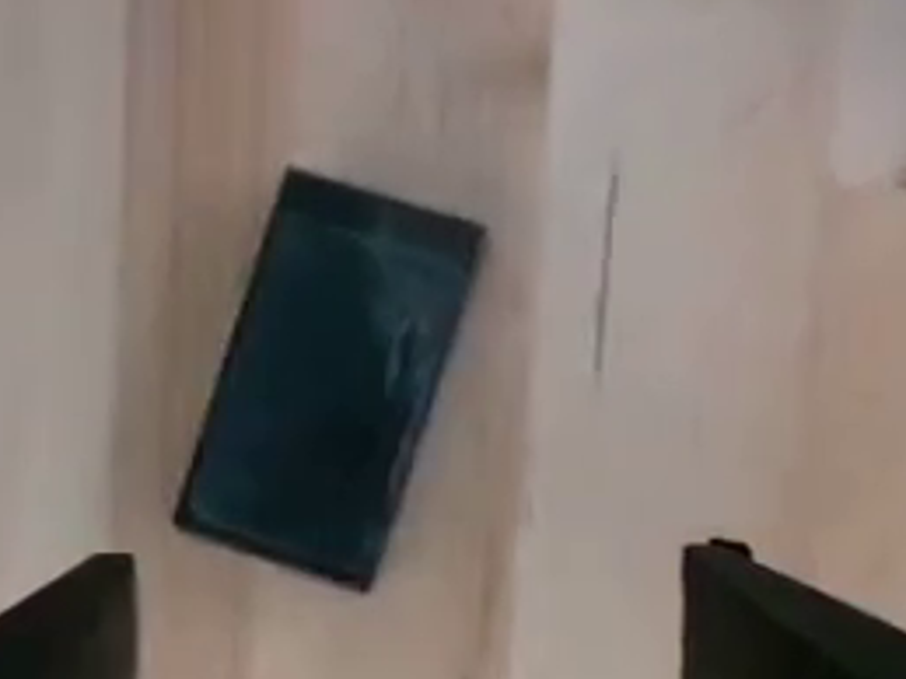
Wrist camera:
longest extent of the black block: 60 millimetres
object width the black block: 34 millimetres
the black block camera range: 180 millimetres
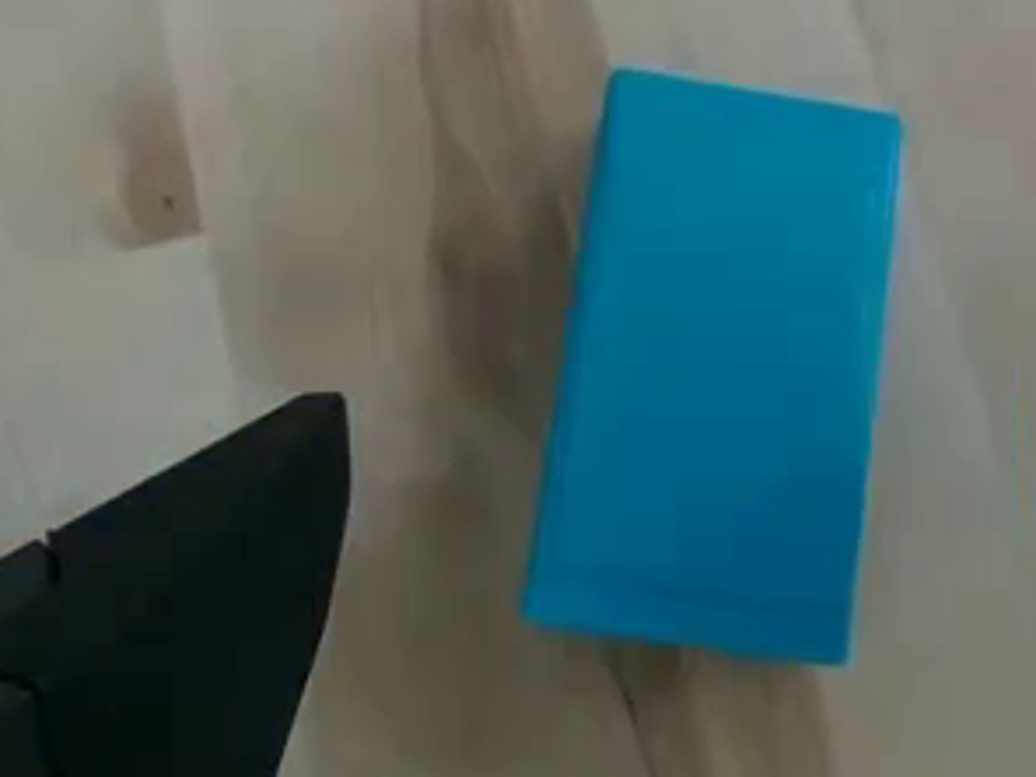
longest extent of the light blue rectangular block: 63 millimetres
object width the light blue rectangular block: 36 millimetres
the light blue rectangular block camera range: 130 millimetres
